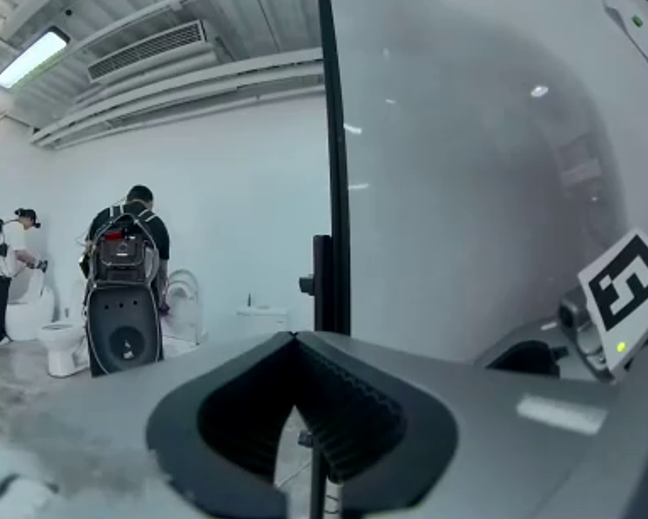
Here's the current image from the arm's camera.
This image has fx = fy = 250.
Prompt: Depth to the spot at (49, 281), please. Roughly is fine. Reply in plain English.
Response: Depth: 1.9 m.

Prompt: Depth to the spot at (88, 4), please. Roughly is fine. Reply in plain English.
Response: Depth: 0.7 m.

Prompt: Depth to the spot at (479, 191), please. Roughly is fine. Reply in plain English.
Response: Depth: 0.3 m.

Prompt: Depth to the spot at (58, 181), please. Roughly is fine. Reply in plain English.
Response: Depth: 1.8 m.

